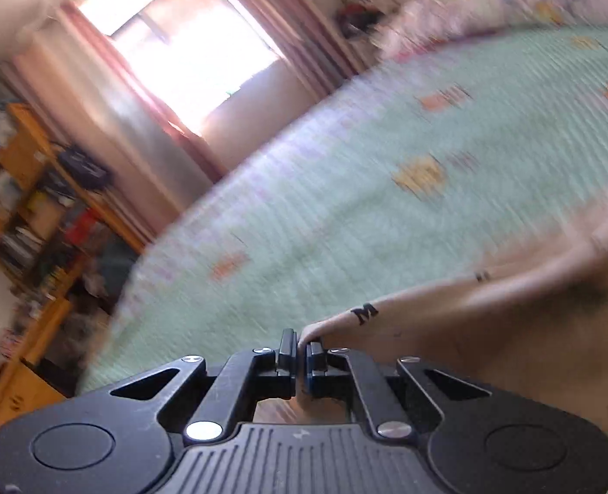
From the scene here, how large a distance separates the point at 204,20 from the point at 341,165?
7.820ft

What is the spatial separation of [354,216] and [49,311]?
1756 mm

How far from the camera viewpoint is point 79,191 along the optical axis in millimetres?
1724

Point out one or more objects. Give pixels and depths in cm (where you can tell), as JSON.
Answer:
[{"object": "green quilted bed", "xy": [384, 203], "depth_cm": 45.7}, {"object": "cream garment", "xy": [492, 320]}]

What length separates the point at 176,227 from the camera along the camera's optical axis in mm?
1412

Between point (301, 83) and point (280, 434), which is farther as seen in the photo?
point (301, 83)

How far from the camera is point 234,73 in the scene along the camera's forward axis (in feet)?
7.05

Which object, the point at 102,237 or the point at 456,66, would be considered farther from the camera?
the point at 102,237

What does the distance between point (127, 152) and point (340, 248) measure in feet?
6.73

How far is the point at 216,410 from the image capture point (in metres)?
0.07

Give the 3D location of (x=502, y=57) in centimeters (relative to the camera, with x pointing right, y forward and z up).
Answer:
(50.7, 60.8, 48.8)

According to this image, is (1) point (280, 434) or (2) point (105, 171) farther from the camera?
(2) point (105, 171)

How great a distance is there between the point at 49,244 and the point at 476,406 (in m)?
2.49

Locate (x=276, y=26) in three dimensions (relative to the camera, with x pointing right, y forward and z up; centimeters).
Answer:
(-19.0, 193.7, 159.2)

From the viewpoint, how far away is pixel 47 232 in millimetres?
1710

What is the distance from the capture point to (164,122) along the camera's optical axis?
1973 millimetres

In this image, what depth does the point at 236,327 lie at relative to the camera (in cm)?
45.6

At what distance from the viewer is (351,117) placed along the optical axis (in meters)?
0.96
